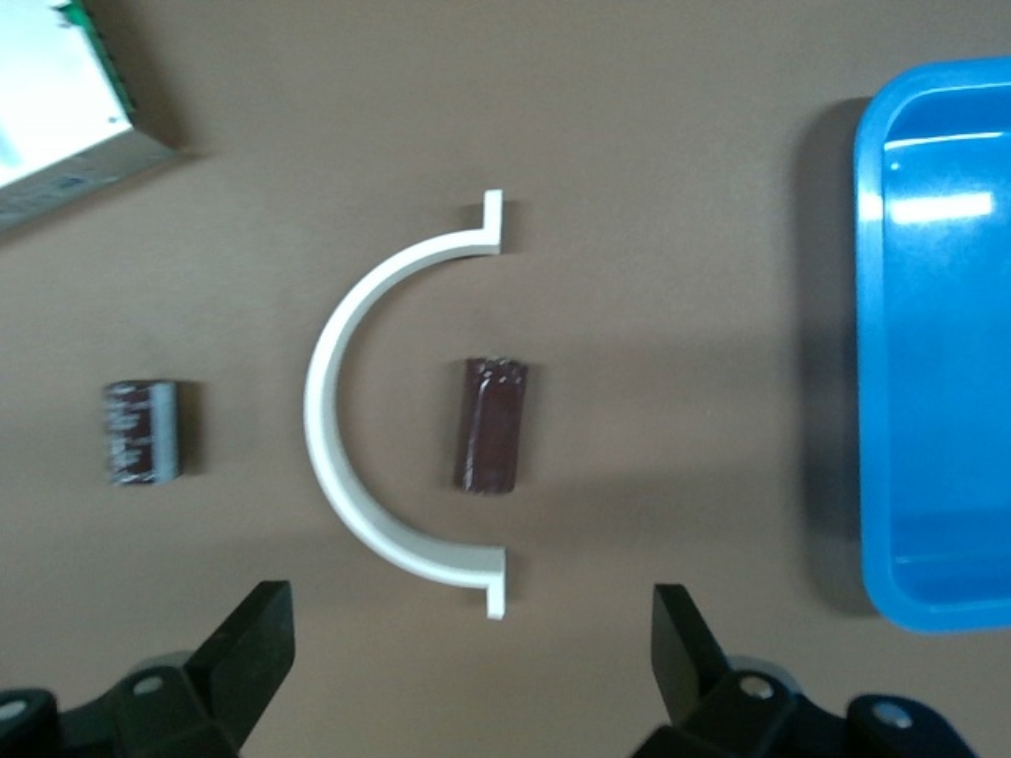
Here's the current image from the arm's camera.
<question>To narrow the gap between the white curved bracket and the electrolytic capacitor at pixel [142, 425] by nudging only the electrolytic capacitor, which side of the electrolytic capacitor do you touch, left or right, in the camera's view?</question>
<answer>left</answer>
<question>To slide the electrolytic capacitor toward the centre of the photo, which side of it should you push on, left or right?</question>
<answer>left</answer>
